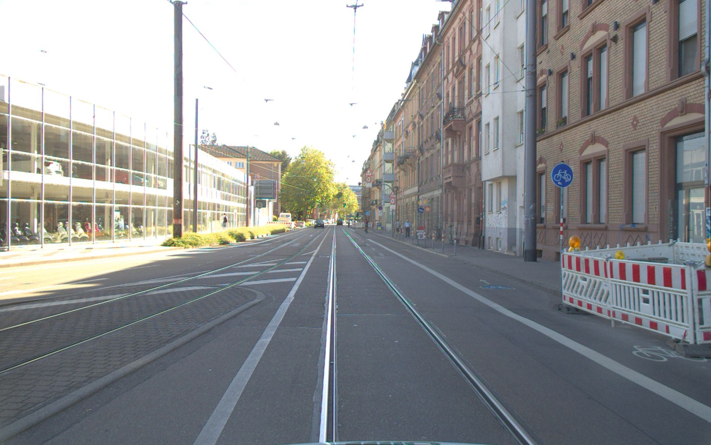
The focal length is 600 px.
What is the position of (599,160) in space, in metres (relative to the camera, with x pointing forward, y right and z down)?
(18.73, 7.46, -1.73)

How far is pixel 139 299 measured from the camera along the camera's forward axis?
11.0 metres

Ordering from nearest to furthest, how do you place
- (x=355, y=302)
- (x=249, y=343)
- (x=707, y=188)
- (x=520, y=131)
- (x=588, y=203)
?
1. (x=249, y=343)
2. (x=355, y=302)
3. (x=707, y=188)
4. (x=588, y=203)
5. (x=520, y=131)

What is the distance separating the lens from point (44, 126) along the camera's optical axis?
30.7 meters

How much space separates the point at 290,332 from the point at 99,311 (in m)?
3.42

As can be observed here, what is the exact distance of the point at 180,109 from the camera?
106 ft

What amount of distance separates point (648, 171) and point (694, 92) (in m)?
2.52

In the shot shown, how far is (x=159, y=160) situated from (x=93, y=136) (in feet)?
17.4

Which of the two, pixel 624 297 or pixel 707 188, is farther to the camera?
pixel 707 188

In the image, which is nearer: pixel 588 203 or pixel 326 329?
pixel 326 329

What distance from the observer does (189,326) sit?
27.3ft

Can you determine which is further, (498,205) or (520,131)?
(498,205)

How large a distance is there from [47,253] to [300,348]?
20.9 meters

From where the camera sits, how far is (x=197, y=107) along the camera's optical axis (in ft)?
160

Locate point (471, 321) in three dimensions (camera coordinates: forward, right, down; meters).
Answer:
(9.05, 1.67, 1.48)

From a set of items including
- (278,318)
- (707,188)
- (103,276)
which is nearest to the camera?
(278,318)

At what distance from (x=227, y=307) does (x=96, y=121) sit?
25.7 metres

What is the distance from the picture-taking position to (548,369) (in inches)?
249

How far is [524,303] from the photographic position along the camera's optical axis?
11.6 m

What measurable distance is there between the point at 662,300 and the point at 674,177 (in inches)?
307

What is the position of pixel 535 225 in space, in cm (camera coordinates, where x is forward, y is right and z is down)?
(2423, 707, 26)

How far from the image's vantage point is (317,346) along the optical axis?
23.4ft

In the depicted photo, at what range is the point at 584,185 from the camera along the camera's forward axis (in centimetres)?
1970
